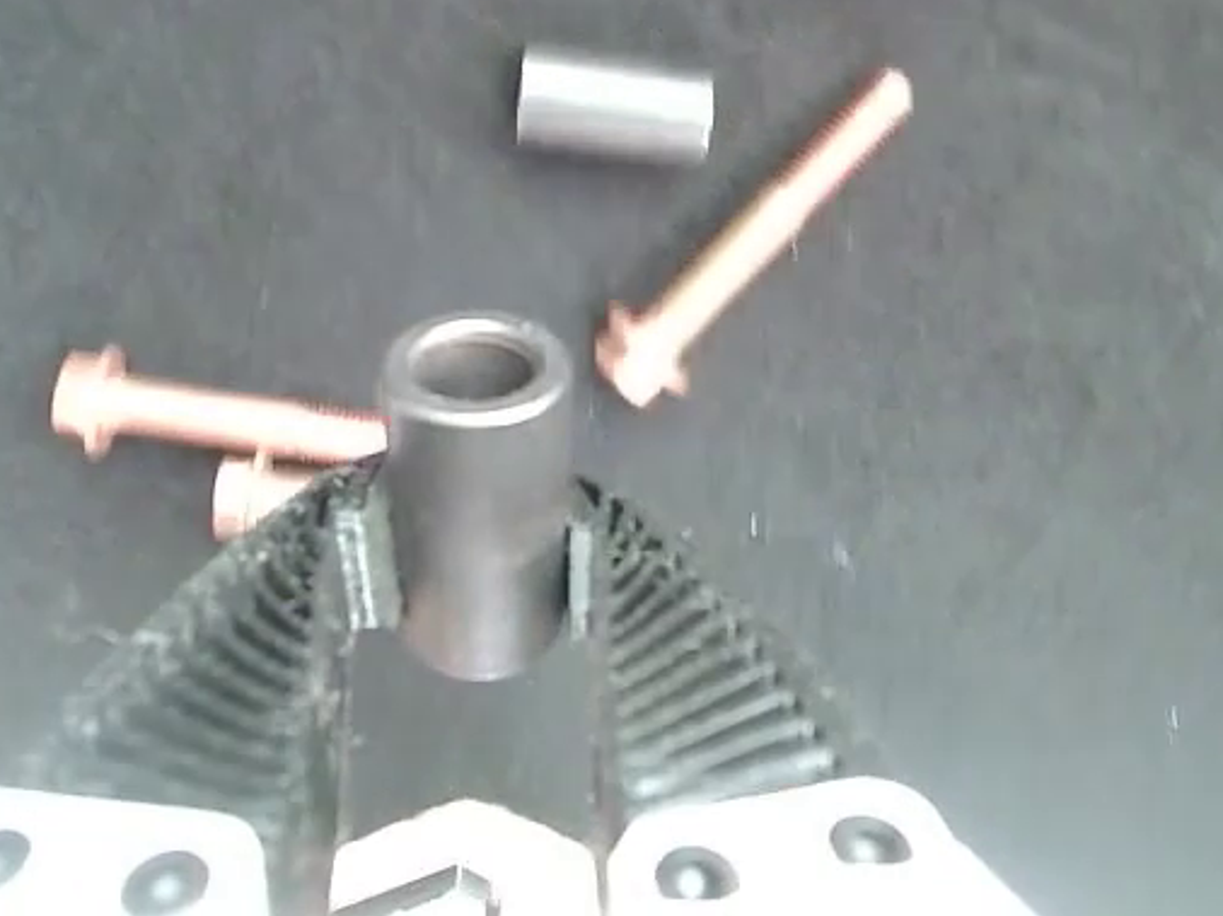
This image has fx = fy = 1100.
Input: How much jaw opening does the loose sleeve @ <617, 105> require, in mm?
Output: Approximately 17 millimeters.
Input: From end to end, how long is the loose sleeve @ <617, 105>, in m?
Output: Somewhere around 0.036 meters.
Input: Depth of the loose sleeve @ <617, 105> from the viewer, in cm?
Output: That's 20.0 centimeters.
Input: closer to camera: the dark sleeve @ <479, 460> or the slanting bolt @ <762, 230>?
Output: The dark sleeve, it seems.
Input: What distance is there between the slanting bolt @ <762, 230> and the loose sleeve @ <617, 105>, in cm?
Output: roughly 3.7 centimeters
